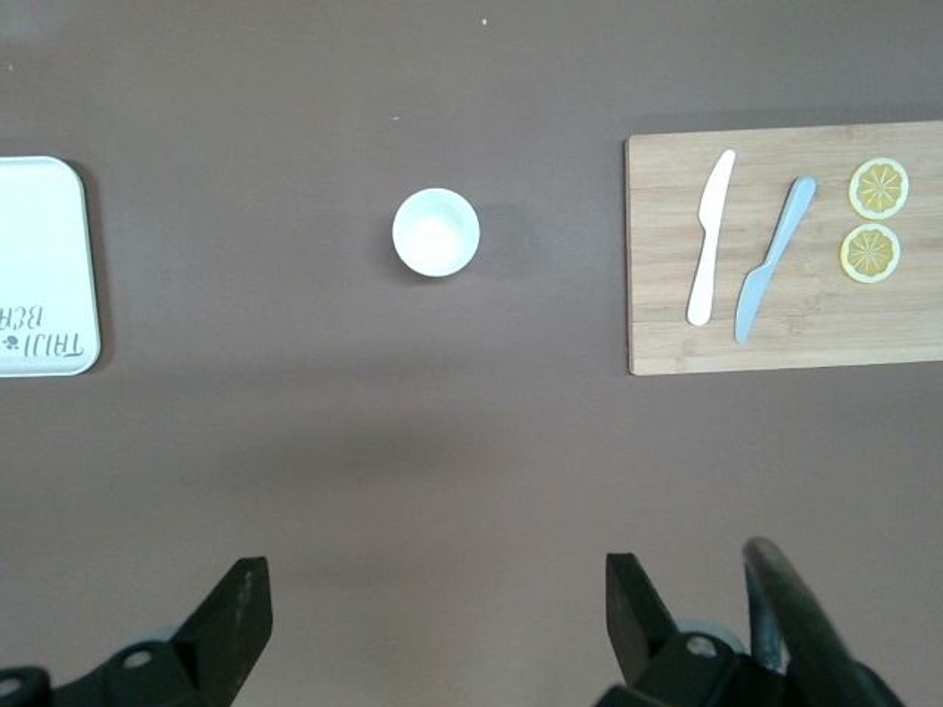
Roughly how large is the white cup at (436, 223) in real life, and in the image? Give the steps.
Real span ~ 8.2 cm
Opposite edges: (436, 189), (436, 276)
Apparent span = 276 - 189 = 87 px
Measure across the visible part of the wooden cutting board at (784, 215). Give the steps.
Real span ~ 23.8 cm
Opposite edges: (780, 128), (791, 366)
Apparent span = sqrt((791 - 780)**2 + (366 - 128)**2) = 238 px
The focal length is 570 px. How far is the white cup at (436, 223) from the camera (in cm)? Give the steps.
Distance = focal length * real span / apparent span = 570 * 8.2 / 87 = 53.7 cm
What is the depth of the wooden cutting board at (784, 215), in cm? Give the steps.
Distance = focal length * real span / apparent span = 570 * 23.8 / 238 = 57.0 cm
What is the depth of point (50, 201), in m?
0.57
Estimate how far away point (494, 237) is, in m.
0.58
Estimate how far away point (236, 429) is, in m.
0.60
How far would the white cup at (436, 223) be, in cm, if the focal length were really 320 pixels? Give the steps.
Distance = focal length * real span / apparent span = 320 * 8.2 / 87 = 30.2 cm
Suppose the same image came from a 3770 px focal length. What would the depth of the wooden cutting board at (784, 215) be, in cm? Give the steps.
Distance = focal length * real span / apparent span = 3770 * 23.8 / 238 = 377.0 cm
